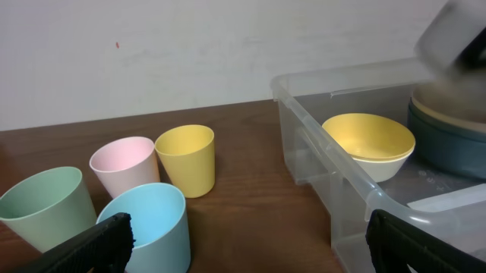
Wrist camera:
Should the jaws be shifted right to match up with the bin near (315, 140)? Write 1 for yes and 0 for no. 1
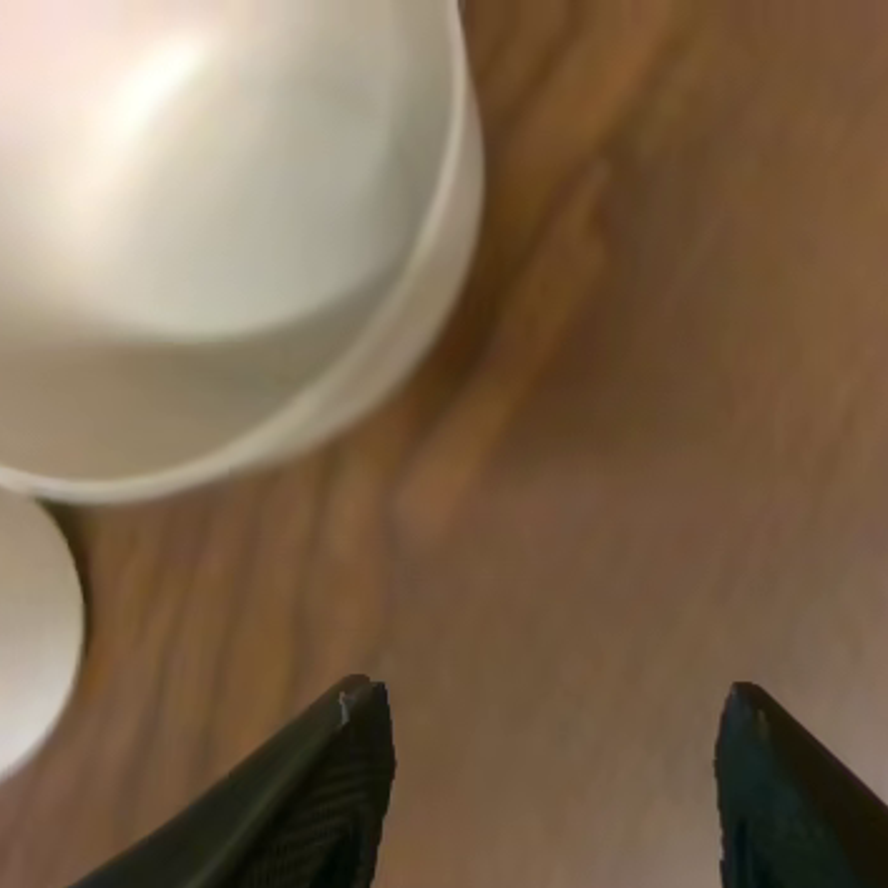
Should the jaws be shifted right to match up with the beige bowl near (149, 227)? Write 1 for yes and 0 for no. 0
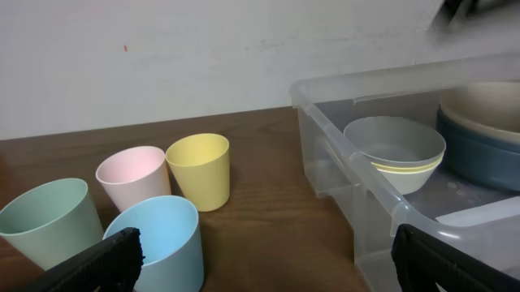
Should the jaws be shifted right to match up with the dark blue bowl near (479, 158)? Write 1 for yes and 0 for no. 1
